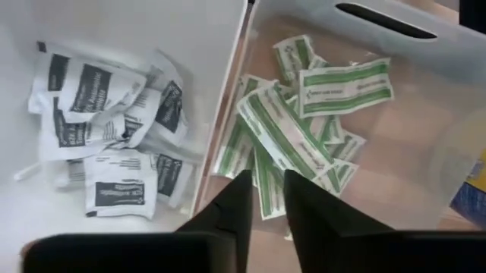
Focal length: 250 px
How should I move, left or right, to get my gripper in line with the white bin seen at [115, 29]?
left
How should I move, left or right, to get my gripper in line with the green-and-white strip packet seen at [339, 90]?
right
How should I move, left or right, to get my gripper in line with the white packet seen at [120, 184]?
left
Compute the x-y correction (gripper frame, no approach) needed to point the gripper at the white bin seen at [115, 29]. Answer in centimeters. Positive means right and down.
-10.1, -6.6
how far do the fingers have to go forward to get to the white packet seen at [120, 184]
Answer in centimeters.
6.3
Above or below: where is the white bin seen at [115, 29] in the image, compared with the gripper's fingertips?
above
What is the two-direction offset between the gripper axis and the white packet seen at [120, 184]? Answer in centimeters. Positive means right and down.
-10.5, 4.2
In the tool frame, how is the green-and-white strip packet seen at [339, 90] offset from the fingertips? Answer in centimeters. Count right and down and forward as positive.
5.6, -2.5, 8.2
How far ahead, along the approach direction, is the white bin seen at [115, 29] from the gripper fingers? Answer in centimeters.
8.6
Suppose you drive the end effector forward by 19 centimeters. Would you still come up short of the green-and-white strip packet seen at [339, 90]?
no
